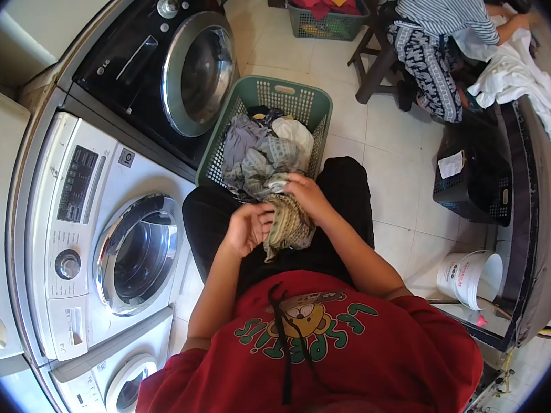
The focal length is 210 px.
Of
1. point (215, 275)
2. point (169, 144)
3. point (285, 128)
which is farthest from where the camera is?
point (285, 128)

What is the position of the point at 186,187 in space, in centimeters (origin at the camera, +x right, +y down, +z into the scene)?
(-32.0, -6.6, 72.0)

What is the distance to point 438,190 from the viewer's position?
0.962 metres

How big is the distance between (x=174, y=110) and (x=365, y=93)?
3.515 ft

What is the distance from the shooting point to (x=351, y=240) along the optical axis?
35.3 cm

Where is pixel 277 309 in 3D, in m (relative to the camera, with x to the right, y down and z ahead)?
(0.003, 0.135, 0.255)

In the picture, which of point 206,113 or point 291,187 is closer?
point 291,187

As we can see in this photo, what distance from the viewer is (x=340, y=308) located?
0.754 ft

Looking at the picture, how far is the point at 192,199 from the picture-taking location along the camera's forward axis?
1.919 feet

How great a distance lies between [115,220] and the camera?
1.341 ft

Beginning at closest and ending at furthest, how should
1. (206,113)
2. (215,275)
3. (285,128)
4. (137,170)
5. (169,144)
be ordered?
(215,275) < (137,170) < (169,144) < (206,113) < (285,128)

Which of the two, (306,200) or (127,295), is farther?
(127,295)

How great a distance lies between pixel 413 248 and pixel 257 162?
0.973 metres

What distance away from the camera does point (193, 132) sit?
703 millimetres

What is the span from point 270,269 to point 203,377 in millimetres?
256

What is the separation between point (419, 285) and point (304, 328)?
115.6 centimetres

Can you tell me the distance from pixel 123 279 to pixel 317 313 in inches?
25.29

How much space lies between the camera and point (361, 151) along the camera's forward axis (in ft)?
3.424

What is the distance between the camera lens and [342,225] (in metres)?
0.360

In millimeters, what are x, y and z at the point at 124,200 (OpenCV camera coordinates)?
(-381, -11, 440)

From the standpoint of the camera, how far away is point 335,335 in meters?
0.191

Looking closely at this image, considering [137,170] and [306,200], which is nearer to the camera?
[306,200]

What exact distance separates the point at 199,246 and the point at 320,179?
437mm
